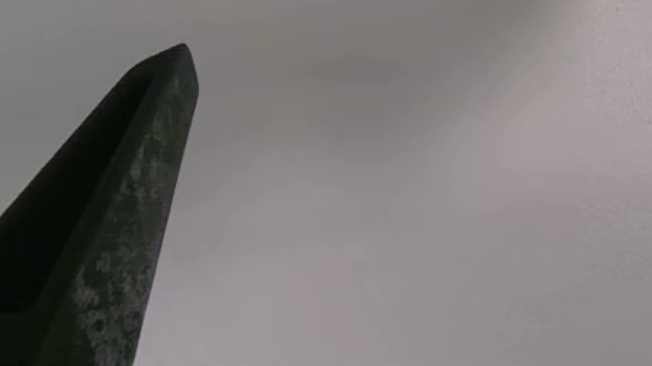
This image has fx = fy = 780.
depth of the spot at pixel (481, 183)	198 mm.
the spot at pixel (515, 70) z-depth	187 mm.
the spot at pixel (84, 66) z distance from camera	210 mm.
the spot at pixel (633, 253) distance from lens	194 mm.
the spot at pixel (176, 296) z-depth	224 mm.
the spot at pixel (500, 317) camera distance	207 mm.
